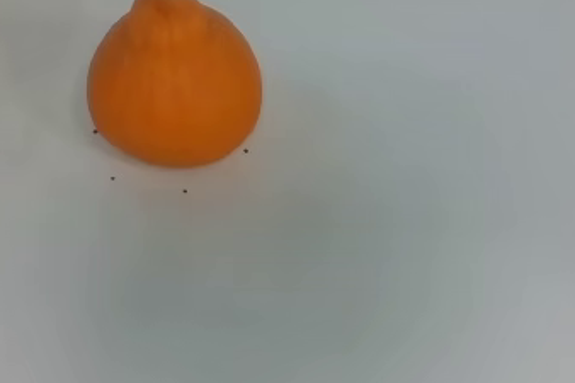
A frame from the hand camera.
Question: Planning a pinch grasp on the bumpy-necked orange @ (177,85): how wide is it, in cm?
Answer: 8.3 centimeters

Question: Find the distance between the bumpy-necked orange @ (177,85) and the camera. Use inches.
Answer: 18.2 inches

